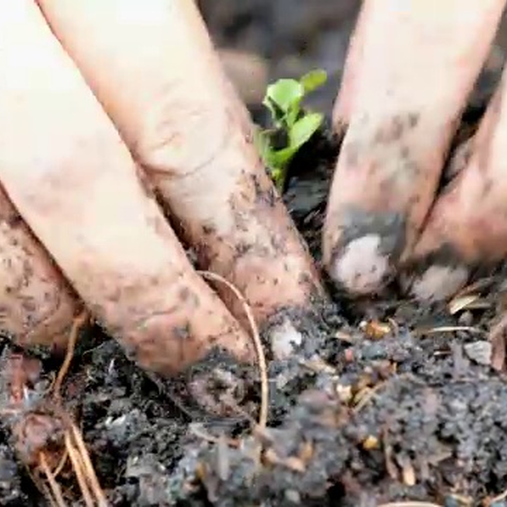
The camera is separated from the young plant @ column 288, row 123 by 0.36 metres.
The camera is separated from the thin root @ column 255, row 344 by 0.31 metres.
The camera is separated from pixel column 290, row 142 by 0.36 metres.
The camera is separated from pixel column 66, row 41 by 0.32 metres.
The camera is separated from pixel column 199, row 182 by 0.31 metres.
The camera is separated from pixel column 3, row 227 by 0.31 metres.
